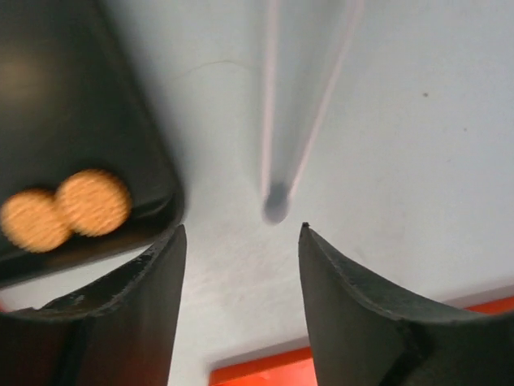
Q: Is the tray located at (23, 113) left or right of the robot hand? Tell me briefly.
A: Left!
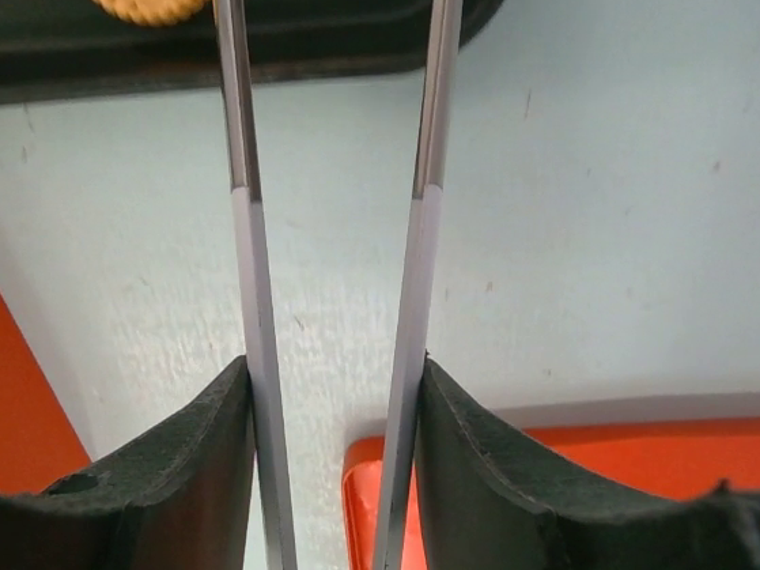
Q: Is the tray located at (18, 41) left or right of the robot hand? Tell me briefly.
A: Left!
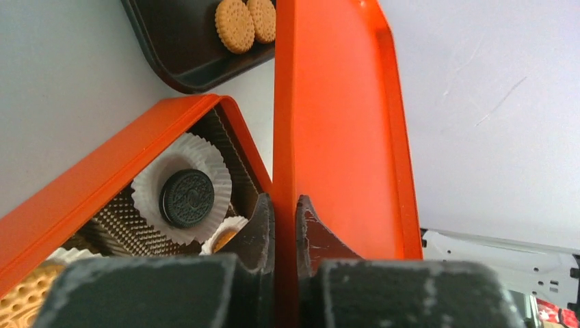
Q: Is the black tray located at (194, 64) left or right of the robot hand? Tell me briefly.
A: Left!
